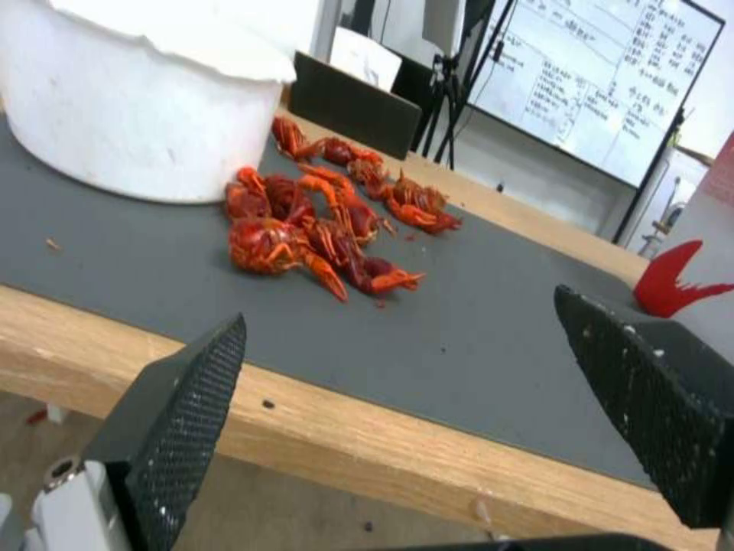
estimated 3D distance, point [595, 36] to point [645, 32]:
33.8 cm
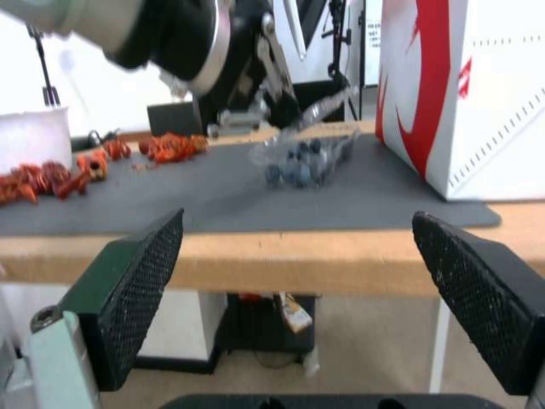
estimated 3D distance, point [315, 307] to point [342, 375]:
35.0 cm
